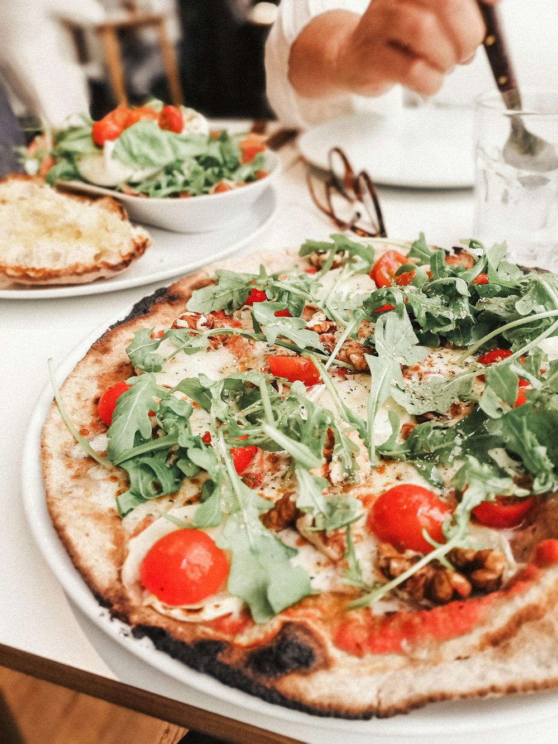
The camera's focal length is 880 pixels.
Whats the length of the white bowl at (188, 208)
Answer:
15.6 cm
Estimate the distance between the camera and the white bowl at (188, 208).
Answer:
61.9 cm
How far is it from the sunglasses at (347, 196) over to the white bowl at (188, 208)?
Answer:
13.4 cm
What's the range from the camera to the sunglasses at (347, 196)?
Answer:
68.2 cm
